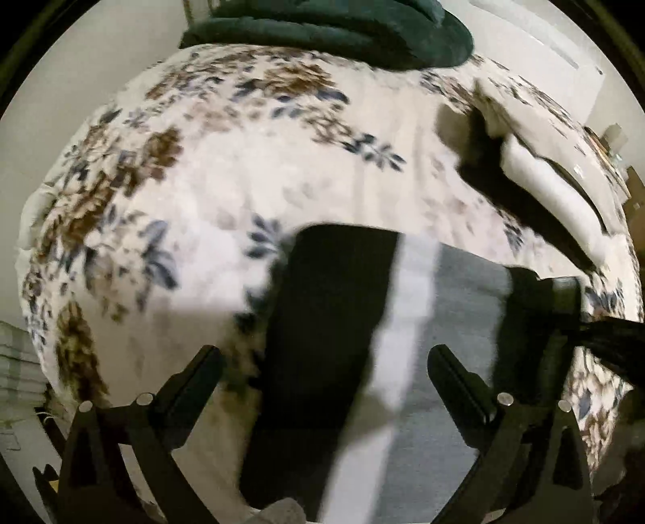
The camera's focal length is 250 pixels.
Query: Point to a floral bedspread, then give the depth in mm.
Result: column 201, row 201, 251 mm
